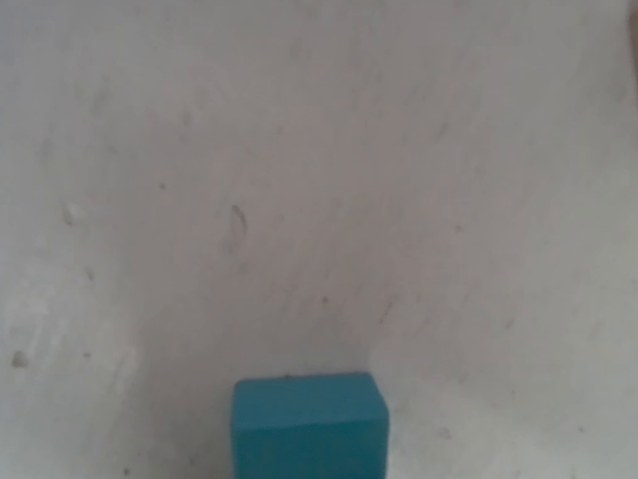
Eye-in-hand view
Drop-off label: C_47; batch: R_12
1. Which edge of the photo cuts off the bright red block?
The bottom edge, but the block is teal, not red.
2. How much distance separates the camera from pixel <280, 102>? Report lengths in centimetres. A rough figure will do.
7
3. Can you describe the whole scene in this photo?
A teal block sits at the bottom of the view on a pale greyish surface marked with small specks and scuffs. A sliver of something brown shows at the upper right edge. The rest of the surface is empty.
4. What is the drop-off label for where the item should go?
C_47
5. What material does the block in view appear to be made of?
It looks like painted wood, or possibly plastic.
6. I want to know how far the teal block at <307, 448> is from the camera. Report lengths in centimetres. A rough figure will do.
7
